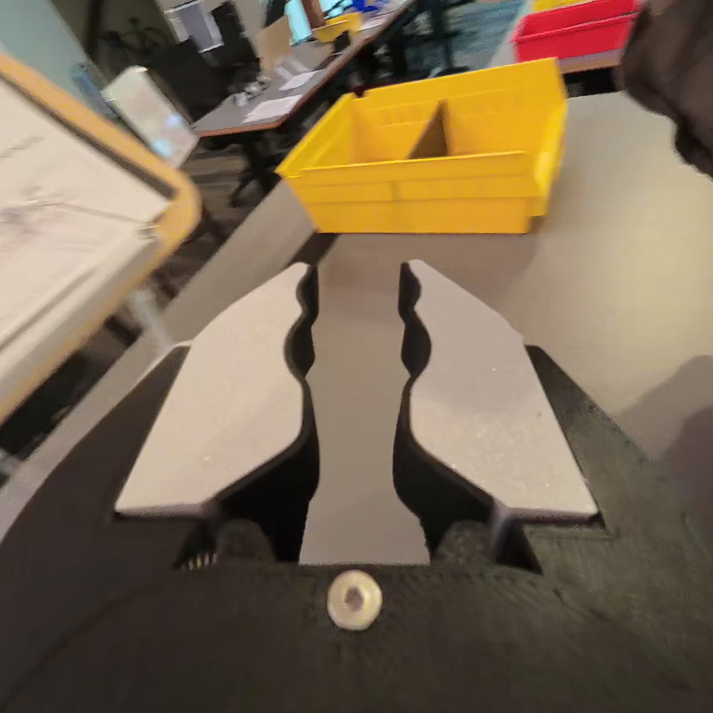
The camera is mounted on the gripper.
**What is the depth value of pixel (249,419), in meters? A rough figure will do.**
Approx. 0.08 m.

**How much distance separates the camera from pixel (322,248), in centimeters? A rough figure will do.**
Approx. 54 cm.

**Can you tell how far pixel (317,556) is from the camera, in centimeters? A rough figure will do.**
Approx. 31 cm.

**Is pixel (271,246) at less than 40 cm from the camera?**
No.

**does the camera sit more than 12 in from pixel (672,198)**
Yes.

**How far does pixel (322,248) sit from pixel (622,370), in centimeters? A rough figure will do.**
Approx. 36 cm.

